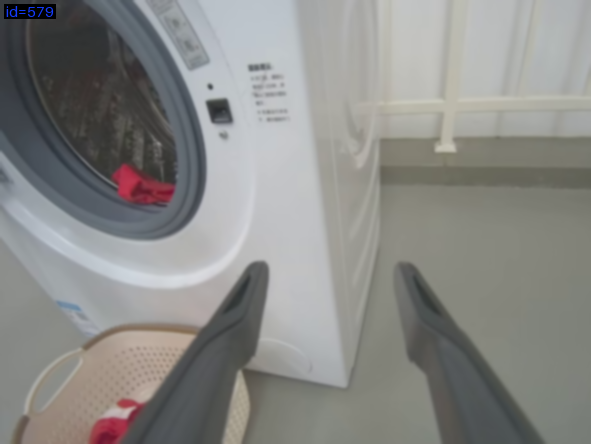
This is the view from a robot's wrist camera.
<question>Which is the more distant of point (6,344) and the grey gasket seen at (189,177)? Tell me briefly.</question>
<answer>My answer is point (6,344).</answer>
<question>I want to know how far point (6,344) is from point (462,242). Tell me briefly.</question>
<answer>Straight line: 1080 millimeters.</answer>
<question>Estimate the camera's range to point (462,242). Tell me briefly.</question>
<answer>735 millimeters from the camera.</answer>
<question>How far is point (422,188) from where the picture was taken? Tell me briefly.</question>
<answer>Maybe 973 millimeters.</answer>
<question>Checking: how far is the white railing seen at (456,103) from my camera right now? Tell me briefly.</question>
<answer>888 millimeters or so.</answer>
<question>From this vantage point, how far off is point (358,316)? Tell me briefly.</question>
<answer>523 millimeters or so.</answer>
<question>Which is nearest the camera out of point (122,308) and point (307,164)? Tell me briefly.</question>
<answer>Point (307,164), by the look of it.</answer>
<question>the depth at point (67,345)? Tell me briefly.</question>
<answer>684 millimeters or so.</answer>
